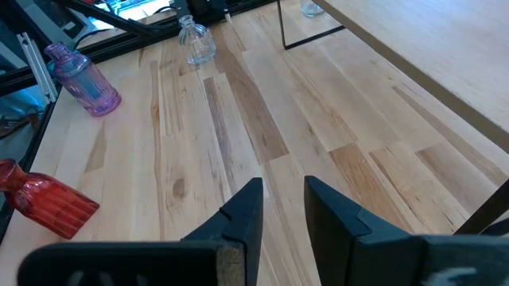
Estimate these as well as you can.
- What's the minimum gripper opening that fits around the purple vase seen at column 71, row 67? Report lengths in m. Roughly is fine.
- I'd put it at 0.06 meters.
